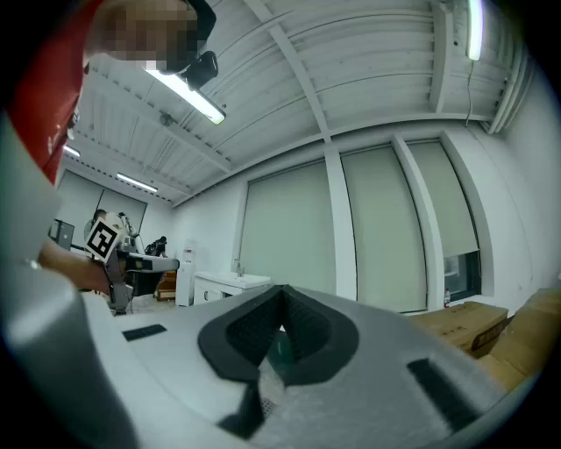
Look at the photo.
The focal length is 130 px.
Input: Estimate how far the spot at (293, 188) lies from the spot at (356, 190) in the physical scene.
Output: 0.93 m
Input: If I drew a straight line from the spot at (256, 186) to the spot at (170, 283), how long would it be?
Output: 2.82 m
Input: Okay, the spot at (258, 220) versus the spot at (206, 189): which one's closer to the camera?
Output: The spot at (258, 220)
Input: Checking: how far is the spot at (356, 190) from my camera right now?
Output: 1.53 m
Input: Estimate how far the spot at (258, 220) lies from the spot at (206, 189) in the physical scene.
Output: 2.23 m
